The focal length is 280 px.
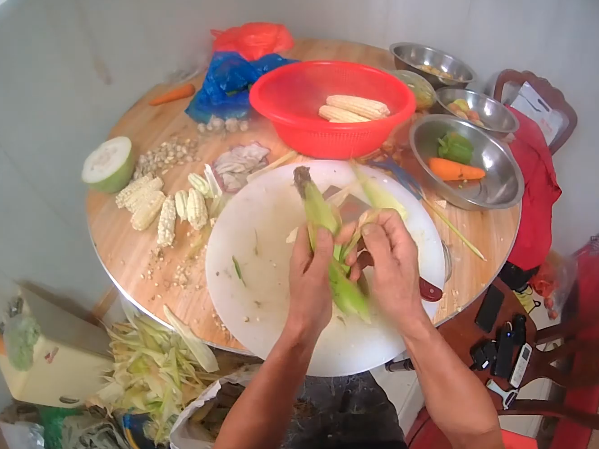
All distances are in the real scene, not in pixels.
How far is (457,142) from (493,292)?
50.2cm

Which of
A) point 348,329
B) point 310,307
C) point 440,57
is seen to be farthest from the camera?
point 440,57

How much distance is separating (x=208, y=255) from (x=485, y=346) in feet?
2.63

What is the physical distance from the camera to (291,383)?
0.993ft

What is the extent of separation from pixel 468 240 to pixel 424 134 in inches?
10.78

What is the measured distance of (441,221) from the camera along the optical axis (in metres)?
0.54

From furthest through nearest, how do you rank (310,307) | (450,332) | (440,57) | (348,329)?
(440,57), (450,332), (348,329), (310,307)

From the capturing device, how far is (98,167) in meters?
0.56

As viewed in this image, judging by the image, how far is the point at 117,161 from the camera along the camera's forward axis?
0.56 meters

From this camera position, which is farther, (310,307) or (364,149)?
(364,149)

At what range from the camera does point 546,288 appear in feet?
3.37

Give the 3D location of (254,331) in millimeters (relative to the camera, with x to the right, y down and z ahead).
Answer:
(-69, 163, 398)

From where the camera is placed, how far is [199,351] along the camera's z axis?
1.294 ft

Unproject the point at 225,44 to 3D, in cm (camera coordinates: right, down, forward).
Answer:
(-29.5, -74.4, 93.4)

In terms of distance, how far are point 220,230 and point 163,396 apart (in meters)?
0.57

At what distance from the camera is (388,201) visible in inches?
19.90

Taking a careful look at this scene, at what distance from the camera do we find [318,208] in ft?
1.10

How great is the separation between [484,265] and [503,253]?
0.07 meters

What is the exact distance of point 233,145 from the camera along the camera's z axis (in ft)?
2.21

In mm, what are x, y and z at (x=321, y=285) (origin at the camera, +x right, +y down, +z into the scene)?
(26, 69, 311)

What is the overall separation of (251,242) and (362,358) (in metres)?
0.27

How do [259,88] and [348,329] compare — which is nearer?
[348,329]
